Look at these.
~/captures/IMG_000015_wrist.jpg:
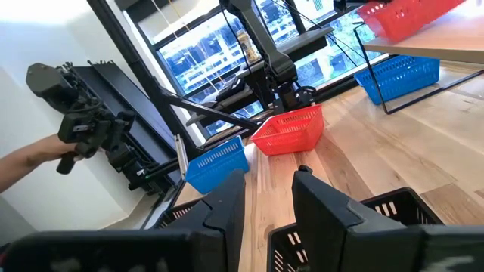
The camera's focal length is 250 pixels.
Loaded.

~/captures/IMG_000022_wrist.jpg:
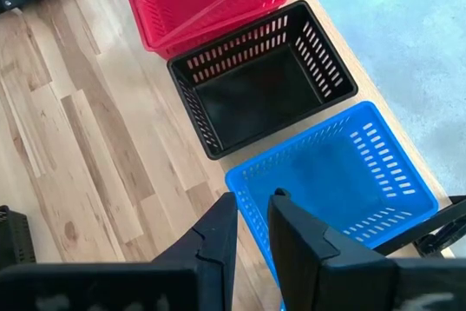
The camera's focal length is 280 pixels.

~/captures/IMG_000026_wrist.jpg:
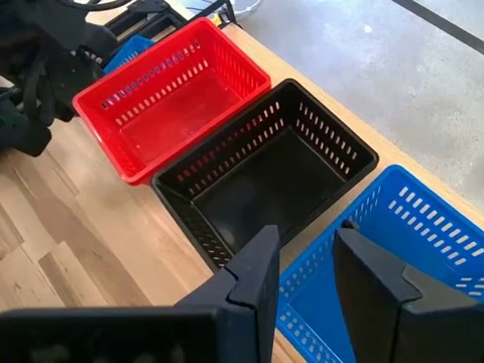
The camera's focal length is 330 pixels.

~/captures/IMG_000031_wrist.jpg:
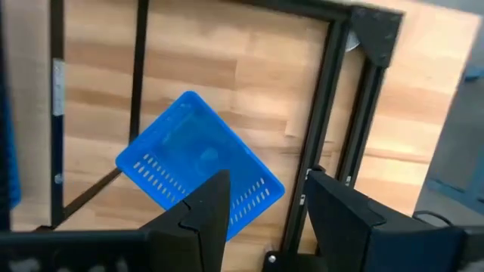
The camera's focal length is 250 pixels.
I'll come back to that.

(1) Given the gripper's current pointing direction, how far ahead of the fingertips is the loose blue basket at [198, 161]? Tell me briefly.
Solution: Looks like 19.7 cm.
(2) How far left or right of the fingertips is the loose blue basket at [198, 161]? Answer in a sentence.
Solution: That's 7.3 cm left.
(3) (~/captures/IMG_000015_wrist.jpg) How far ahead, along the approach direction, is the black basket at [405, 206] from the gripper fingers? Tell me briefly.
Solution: About 11.0 cm.
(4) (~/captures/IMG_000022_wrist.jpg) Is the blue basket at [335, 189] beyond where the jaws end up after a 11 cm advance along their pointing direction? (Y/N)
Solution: Y
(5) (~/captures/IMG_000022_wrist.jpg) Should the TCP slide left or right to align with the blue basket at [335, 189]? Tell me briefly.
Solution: Right, I think.
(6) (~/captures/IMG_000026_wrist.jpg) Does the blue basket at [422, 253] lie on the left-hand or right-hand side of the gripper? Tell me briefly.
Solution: Hmm, right.
